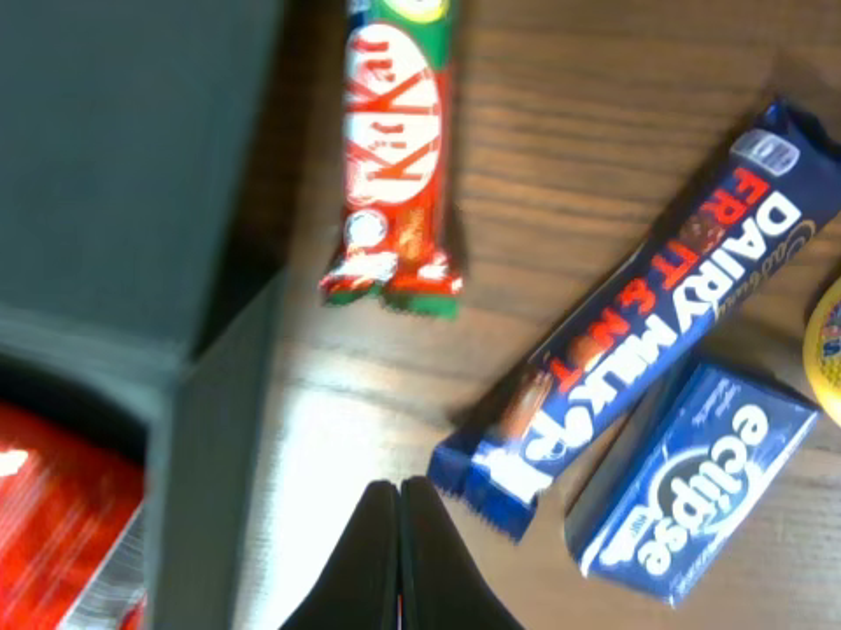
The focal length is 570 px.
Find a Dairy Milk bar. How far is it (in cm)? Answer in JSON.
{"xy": [659, 305], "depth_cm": 15.1}
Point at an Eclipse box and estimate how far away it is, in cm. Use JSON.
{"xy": [694, 482], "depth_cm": 16.6}
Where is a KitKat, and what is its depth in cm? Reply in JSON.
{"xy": [400, 140], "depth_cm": 13.9}
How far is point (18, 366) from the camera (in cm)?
18.6
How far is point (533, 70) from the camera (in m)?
0.150
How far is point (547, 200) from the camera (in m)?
0.162
